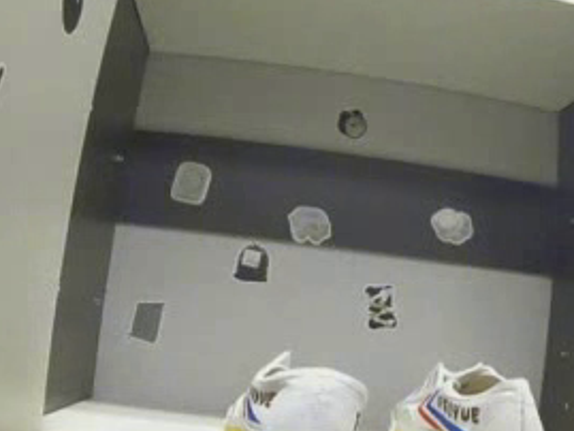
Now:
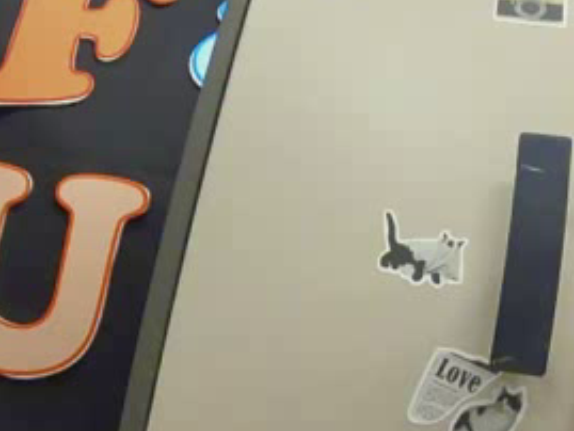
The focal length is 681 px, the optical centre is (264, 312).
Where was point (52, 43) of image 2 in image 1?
out of view
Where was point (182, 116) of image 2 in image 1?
hidden
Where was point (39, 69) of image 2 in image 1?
out of view
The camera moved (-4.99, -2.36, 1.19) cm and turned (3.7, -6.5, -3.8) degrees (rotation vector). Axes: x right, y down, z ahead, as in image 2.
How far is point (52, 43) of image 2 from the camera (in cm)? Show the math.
Same point in image 1: out of view, so can't triangulate
Estimated depth ≈ 88.5 cm
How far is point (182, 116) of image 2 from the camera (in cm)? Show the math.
Same point in image 1: hidden, so can't triangulate
Estimated depth ≈ 87.2 cm
